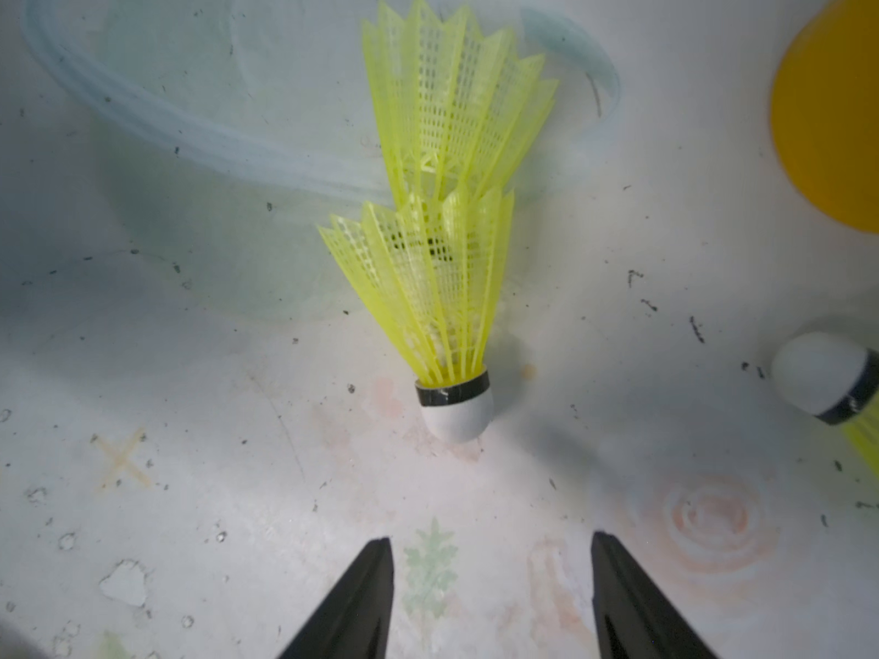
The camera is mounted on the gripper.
### How far above or below the gripper's pointing line is the neon yellow-green plastic shuttlecock located at (463,101) in the wrist camera image in centimeters? Digits only. Positive means up.
+9.9

### Would the hand remain short of the neon yellow-green plastic shuttlecock located at (463,101) following a 5 cm forward move along its axis?
Yes.

### What side-to-side motion aligns the claw with the neon yellow-green plastic shuttlecock located at (463,101) in centimeters? Digits only. Count right as positive.
-0.7

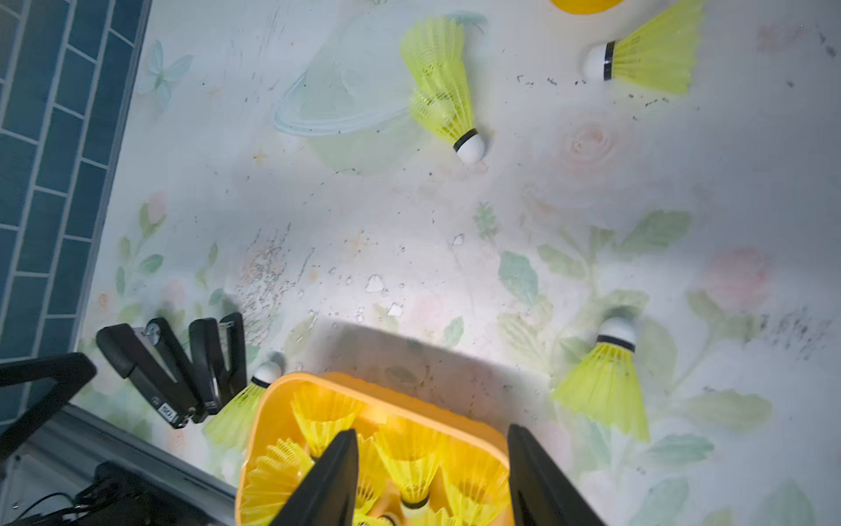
### Would the hand remain short of the neon yellow-green plastic shuttlecock located at (600,391) following a 20 cm forward move along its axis?
No.

### What side-to-side motion aligns the claw with the neon yellow-green plastic shuttlecock located at (600,391) in centimeters? Digits only. Use signs: + is right.
+13.0

